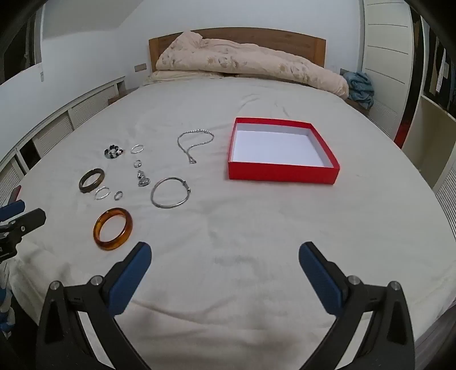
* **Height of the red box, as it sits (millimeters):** 38
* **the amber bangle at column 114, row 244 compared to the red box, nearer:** amber bangle
